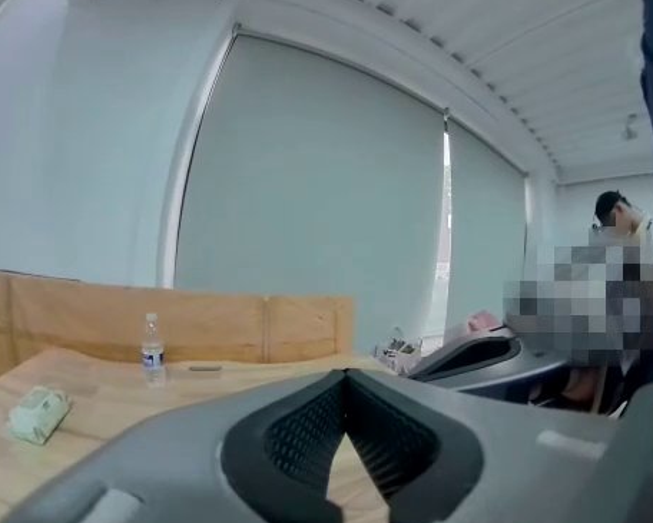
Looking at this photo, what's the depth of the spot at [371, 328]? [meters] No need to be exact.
1.38 m.
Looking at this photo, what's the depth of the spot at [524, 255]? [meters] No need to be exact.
2.16 m.
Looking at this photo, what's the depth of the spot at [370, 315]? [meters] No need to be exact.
1.37 m.
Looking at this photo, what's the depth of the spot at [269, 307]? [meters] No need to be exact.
0.90 m.
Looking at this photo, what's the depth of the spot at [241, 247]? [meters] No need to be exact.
1.08 m.
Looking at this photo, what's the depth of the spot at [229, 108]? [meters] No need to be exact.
1.03 m.
